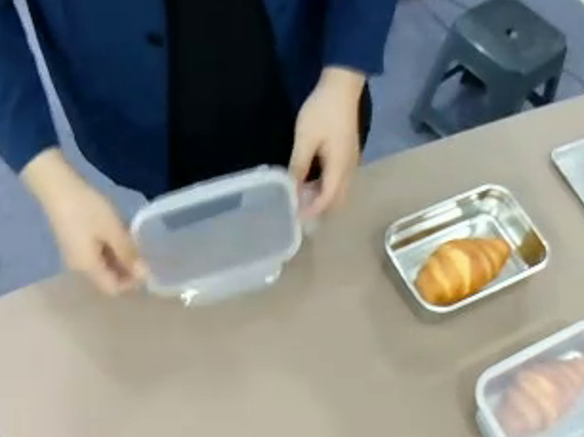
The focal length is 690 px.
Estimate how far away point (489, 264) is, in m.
0.805
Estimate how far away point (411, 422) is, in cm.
75.4
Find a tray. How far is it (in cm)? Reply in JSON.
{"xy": [483, 210], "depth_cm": 86.9}
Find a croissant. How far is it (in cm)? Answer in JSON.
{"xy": [462, 266], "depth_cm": 79.0}
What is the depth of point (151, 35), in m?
0.677
